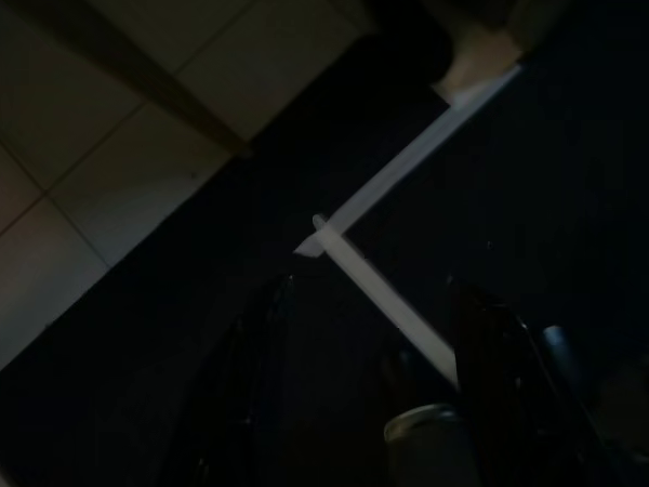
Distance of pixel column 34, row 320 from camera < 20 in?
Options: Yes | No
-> No
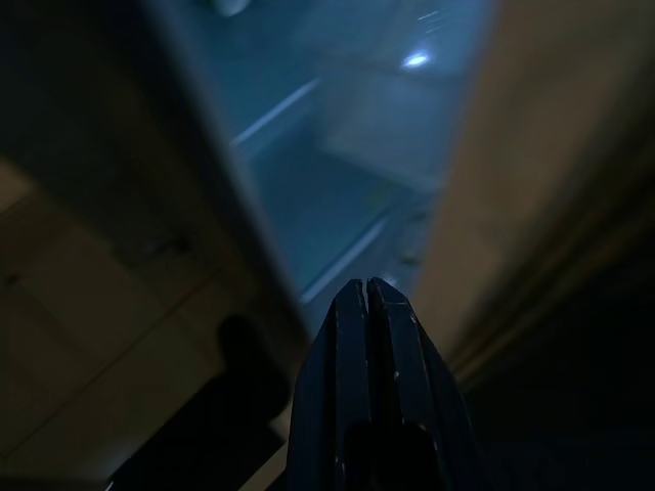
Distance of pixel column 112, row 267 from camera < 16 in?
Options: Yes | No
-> No
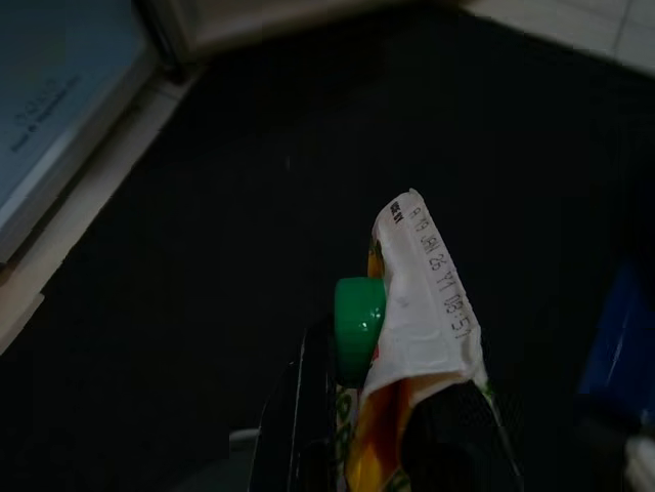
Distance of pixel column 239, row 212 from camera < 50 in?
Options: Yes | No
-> Yes
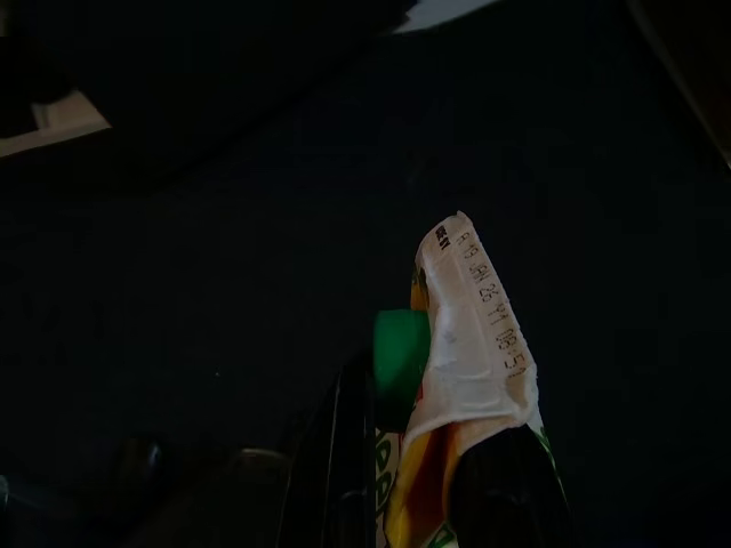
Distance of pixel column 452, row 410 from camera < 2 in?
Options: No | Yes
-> No
